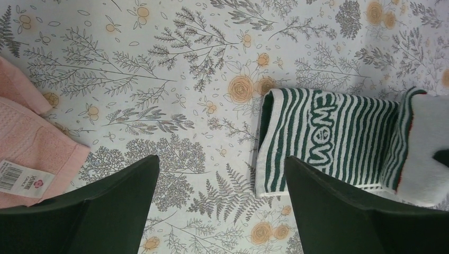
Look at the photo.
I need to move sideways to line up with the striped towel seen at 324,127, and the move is 7 in to the right.
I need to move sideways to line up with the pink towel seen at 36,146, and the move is 8 in to the left.
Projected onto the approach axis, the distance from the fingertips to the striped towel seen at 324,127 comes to 7 in.
